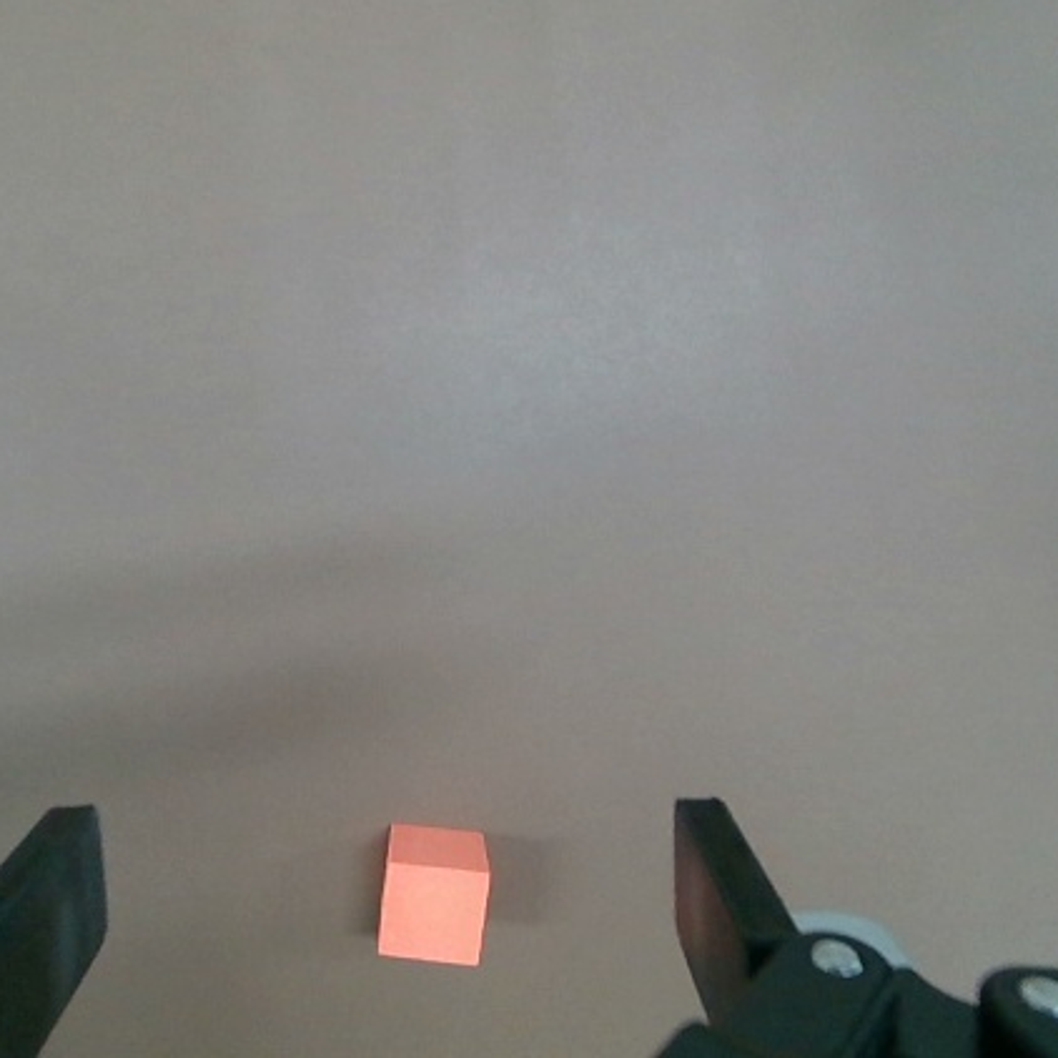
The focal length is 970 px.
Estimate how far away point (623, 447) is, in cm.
64.0
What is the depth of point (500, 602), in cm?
64.2
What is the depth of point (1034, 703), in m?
0.656
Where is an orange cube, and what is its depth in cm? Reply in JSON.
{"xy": [432, 893], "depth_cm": 59.6}
